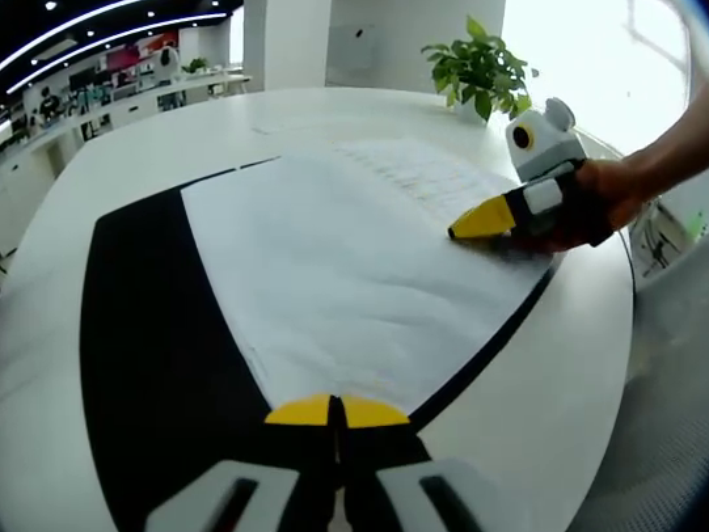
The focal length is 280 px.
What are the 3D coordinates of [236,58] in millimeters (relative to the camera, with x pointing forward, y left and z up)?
(4328, 2460, 4549)

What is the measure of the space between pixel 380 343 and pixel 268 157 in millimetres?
290

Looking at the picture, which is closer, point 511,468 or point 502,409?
point 511,468

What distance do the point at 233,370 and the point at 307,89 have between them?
1061 mm

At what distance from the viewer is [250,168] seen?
0.957 ft

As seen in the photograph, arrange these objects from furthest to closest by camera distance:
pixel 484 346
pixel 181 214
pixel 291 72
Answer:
pixel 291 72 > pixel 181 214 > pixel 484 346

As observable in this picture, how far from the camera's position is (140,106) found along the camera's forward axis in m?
1.328

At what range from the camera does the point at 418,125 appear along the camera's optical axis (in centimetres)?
56.1

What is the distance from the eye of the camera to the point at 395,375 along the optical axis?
0.432 feet

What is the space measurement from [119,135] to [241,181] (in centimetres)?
62.1

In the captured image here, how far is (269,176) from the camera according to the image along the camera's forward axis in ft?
0.911

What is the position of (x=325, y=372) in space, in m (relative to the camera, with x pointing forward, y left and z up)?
(0.129, 0.014, -0.053)

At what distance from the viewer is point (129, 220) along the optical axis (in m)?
0.207

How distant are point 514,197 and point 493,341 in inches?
4.14

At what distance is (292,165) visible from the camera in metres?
0.298

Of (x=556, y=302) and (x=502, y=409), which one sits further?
(x=556, y=302)

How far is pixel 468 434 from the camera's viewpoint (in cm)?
11.2

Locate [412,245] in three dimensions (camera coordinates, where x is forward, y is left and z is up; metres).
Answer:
(0.208, -0.044, 0.016)

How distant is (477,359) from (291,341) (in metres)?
0.107

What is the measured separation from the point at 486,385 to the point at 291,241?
0.164 metres

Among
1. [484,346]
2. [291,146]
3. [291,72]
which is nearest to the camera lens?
[484,346]

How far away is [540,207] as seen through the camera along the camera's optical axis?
172mm

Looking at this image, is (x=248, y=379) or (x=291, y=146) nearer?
(x=248, y=379)
